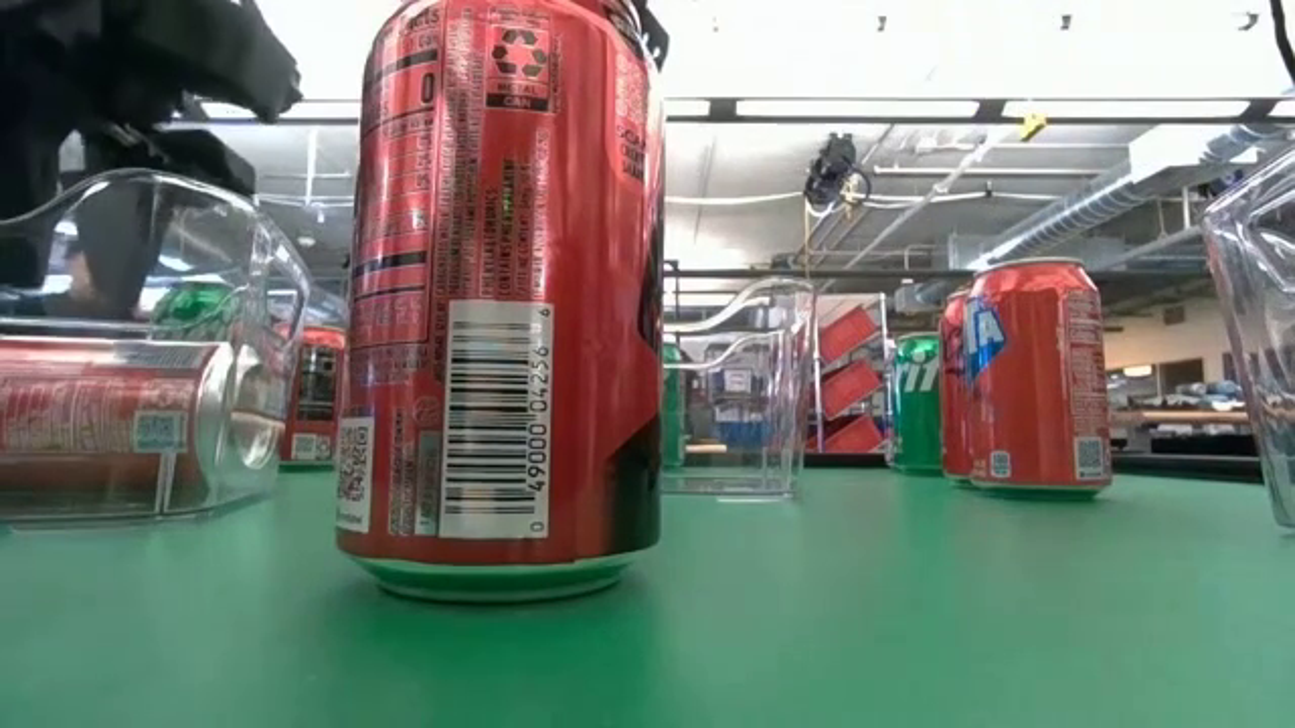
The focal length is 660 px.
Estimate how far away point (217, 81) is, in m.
0.286
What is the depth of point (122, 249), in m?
0.303
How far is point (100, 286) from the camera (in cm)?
29.8
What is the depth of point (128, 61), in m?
0.275
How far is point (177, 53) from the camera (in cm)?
26.4
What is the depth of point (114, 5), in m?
0.260
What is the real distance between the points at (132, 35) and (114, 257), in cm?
9.9
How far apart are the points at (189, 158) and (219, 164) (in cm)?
3.0
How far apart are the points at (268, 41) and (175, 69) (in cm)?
4.3
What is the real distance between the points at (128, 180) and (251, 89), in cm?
8.6
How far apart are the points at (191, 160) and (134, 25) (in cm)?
10.4
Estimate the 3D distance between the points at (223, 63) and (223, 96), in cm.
4.0
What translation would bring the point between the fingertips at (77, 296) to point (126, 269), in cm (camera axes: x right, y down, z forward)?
-0.1, -1.5, 2.7
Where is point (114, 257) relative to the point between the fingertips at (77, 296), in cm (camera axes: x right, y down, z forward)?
-0.7, -2.0, 2.7
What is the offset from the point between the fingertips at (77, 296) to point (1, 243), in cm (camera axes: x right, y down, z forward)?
-0.2, -1.6, -3.1
